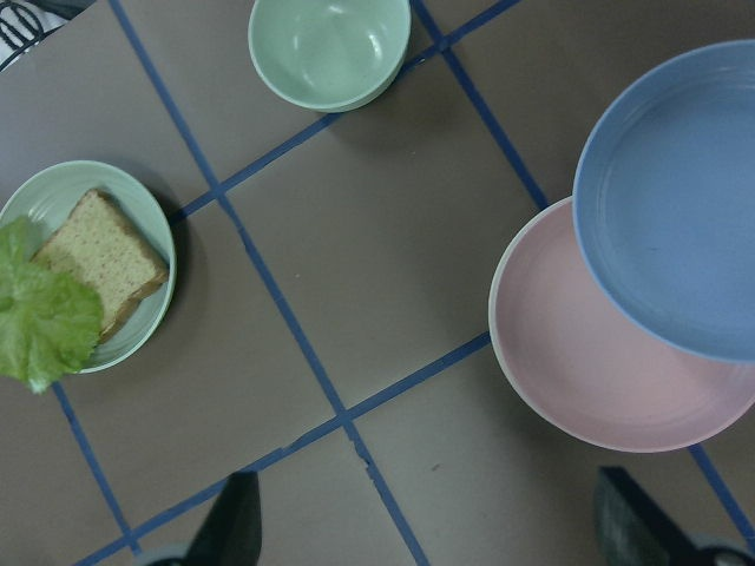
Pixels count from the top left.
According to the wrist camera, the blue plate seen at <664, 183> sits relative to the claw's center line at 10 centimeters up.
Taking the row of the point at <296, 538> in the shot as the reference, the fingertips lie above it.
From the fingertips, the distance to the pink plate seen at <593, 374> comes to 32 centimeters.
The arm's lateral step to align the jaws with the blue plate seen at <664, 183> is 17 centimeters to the right.
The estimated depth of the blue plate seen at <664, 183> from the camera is 35 centimeters.
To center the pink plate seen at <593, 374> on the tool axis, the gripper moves 16 centimeters to the right and 5 centimeters down.
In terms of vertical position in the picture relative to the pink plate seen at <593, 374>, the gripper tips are further down.
